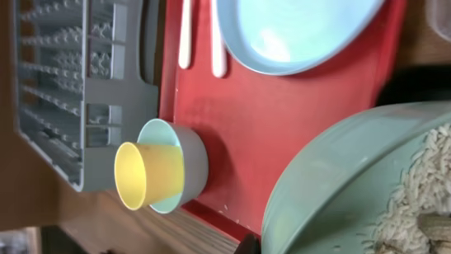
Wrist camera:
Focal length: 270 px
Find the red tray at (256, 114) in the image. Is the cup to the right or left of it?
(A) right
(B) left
B
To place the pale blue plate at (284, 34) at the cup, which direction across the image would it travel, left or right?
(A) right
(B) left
B
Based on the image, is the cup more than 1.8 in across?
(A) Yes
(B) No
A
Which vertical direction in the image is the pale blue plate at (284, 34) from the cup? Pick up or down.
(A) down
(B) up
B
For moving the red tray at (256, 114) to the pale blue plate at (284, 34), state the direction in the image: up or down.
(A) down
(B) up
B
